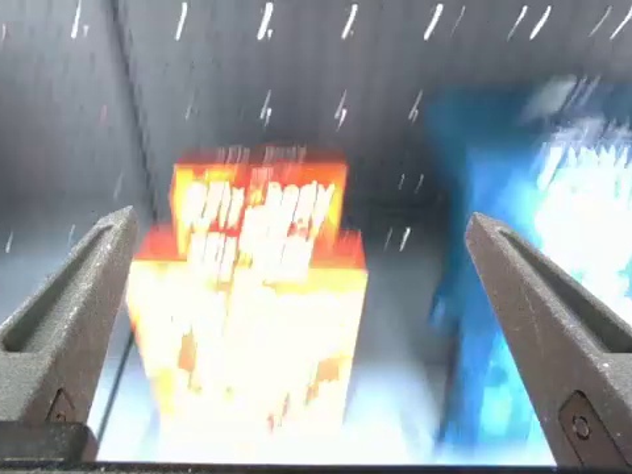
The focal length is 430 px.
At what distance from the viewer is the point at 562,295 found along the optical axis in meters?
0.094

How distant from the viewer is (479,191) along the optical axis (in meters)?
0.311

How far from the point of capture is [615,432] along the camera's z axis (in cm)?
7.2

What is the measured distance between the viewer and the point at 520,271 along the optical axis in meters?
0.100

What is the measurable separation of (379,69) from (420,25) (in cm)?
4.7

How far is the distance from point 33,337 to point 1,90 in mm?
422

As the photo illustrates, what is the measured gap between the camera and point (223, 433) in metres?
0.343

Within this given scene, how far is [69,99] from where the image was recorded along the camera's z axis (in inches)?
15.32

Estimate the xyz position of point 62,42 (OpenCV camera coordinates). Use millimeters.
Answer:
(-224, -172, 357)

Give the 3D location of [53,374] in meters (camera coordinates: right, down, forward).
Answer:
(-0.045, 0.023, 0.069)

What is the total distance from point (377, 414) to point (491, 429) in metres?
0.089

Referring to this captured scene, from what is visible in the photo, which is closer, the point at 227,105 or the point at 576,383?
the point at 576,383

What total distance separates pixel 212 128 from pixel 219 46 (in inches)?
3.07

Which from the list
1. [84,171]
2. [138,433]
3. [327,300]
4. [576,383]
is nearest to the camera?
[576,383]

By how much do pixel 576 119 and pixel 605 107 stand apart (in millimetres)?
40

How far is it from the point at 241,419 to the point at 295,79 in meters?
0.298

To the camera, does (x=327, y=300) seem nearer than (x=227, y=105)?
Yes

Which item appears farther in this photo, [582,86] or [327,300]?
[582,86]

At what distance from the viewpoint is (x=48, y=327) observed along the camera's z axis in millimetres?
76

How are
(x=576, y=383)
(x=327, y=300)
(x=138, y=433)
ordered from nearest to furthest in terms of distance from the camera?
(x=576, y=383), (x=327, y=300), (x=138, y=433)

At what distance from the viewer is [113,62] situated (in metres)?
0.371

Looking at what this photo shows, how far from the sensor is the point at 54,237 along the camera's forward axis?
48.6cm

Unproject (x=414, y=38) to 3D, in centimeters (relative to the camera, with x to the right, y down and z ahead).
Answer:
(8.5, -17.4, 38.4)
